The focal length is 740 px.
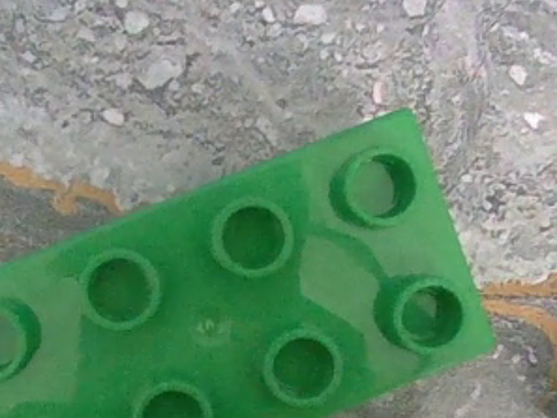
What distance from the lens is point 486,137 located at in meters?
0.112

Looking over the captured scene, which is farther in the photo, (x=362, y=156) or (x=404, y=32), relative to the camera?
(x=404, y=32)

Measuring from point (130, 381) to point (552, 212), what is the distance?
0.067 metres

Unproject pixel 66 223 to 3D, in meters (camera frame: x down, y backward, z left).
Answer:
(0.002, -0.103, 0.030)

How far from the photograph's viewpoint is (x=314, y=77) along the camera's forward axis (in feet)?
0.356

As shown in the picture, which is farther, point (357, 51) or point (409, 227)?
point (357, 51)

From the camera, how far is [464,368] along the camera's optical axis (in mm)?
110

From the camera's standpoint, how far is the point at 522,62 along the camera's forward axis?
0.113 meters

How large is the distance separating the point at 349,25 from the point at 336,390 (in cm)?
5.3

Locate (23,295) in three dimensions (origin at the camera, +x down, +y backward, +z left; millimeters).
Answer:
(10, -83, 30)

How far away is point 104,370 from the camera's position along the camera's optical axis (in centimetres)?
8.3

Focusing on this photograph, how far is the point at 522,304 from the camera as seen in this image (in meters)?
0.112

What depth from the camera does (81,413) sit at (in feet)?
0.272

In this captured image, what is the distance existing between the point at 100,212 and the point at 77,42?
0.024 m

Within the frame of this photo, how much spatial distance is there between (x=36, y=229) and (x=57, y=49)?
2.5cm

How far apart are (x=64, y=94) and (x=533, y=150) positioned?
68 millimetres

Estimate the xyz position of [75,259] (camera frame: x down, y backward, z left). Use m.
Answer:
(0.006, -0.084, 0.023)

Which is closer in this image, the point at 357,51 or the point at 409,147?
the point at 409,147

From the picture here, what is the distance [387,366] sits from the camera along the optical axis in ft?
0.287

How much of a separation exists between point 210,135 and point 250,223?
0.024m

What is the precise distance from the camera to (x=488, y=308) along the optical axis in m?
0.111
